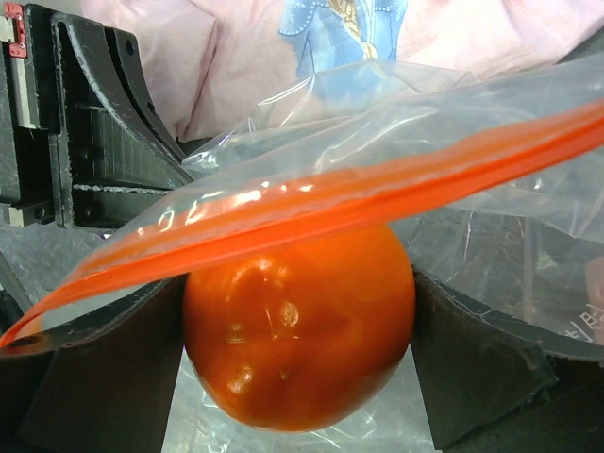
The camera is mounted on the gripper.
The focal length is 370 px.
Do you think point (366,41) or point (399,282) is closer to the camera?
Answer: Looking at point (366,41) and point (399,282), the camera sits closer to point (399,282).
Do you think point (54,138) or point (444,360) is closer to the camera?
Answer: Looking at point (54,138) and point (444,360), the camera sits closer to point (444,360).
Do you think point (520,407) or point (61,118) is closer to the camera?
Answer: Looking at point (520,407) and point (61,118), the camera sits closer to point (520,407).
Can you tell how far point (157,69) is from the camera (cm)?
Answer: The camera depth at point (157,69) is 24.1 cm.
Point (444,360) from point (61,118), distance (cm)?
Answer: The distance from point (444,360) to point (61,118) is 18.5 cm.
